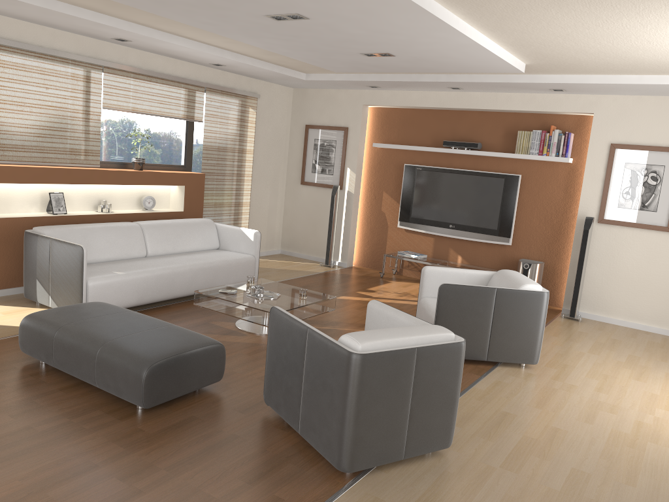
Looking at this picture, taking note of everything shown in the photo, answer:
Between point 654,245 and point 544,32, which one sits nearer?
point 544,32

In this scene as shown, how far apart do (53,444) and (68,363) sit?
75 centimetres

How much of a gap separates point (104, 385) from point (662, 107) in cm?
598

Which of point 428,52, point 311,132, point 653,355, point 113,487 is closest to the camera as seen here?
point 113,487

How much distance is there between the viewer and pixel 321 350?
2954 mm

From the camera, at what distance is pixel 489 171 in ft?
24.3

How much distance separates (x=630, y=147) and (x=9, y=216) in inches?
251

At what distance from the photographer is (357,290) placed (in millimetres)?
6998

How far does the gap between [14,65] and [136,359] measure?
3480 mm

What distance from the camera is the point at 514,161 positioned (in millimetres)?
7232

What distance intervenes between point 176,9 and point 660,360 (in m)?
5.11

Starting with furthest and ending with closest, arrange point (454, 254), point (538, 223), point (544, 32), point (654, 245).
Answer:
point (454, 254)
point (538, 223)
point (654, 245)
point (544, 32)

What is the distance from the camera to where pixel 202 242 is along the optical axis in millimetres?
6592

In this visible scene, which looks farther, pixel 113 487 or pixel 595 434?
pixel 595 434

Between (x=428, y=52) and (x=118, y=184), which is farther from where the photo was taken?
(x=118, y=184)

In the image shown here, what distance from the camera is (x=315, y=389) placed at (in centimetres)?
300

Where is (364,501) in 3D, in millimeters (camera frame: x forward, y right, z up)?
(2696, 141, -1163)

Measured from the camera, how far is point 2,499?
246 cm

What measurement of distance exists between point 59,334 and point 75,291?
1220mm

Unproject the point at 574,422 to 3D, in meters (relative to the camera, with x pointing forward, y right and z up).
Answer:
(3.78, 1.57, -1.12)

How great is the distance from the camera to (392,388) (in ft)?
9.39

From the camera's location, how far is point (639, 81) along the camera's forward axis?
5503mm

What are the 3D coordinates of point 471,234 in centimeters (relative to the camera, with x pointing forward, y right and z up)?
(754, 178, 22)
